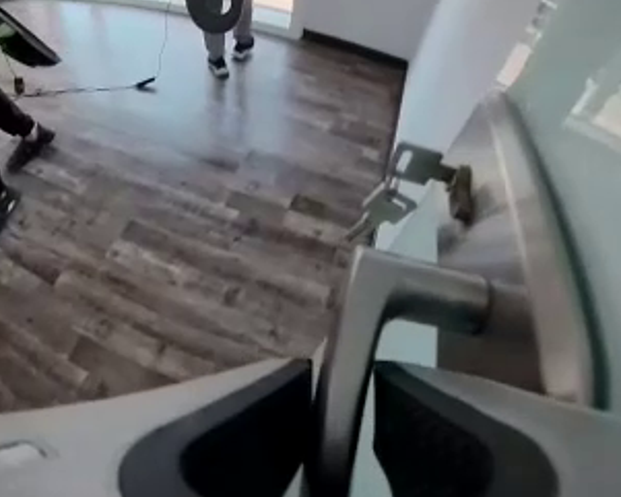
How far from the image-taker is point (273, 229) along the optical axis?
4.348ft

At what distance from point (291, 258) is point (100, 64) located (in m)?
1.89

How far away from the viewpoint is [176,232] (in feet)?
4.06

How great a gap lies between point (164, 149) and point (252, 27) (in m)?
1.53

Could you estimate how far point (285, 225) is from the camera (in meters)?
1.35

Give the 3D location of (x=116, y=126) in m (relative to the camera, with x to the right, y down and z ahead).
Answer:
(-1.039, -0.606, 1.453)

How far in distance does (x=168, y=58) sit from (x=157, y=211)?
1.28 meters

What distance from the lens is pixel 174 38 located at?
6.427 feet

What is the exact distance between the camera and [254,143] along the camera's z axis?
1555 millimetres

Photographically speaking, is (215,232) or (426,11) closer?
(215,232)

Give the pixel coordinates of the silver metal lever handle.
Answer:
(403,291)

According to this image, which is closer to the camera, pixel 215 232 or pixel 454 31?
pixel 454 31

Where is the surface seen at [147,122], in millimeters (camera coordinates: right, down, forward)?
(-884, -642, 1501)

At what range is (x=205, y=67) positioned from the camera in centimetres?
181.8

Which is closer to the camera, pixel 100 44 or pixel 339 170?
pixel 339 170

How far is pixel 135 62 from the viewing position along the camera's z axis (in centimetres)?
175.3

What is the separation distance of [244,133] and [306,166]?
389mm

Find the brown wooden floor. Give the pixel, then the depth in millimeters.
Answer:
[153,232], 1219 millimeters

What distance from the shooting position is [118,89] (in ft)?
5.24
